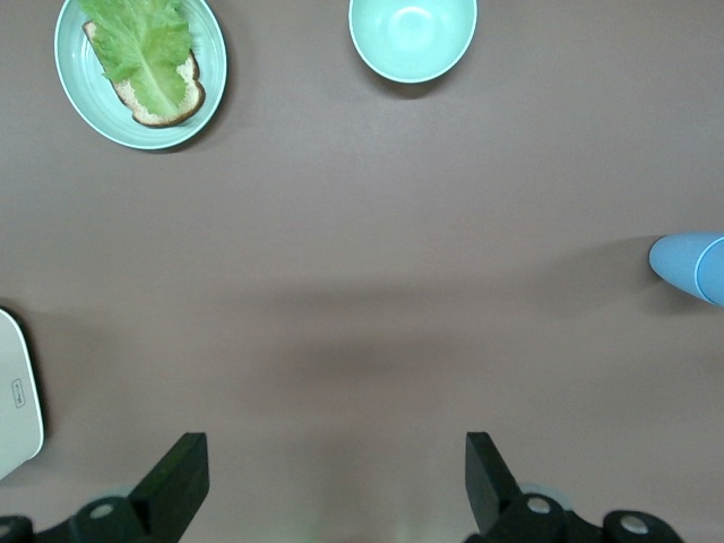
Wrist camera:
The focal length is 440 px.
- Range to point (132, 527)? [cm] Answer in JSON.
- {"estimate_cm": 9.7}
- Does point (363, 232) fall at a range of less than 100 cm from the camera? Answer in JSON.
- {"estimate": true}
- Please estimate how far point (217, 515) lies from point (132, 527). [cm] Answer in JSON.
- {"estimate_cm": 65.1}
